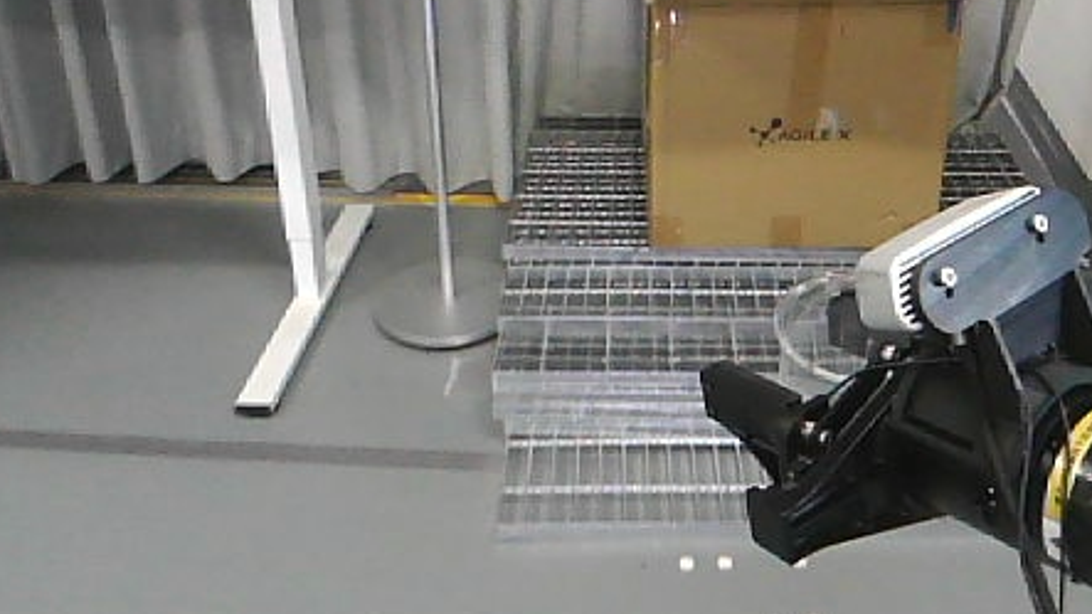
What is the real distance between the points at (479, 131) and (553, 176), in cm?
32.6
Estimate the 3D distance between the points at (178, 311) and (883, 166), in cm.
136.2
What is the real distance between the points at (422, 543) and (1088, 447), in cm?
155.9
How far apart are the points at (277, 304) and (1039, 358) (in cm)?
213.0
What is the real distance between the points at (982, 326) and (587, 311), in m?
1.70
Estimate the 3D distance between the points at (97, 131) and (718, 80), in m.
1.59
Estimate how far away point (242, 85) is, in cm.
265.8
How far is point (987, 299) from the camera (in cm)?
37.2
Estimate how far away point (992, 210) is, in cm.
38.9
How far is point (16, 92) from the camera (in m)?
2.72
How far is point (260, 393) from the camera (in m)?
2.09
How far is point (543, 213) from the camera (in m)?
2.28
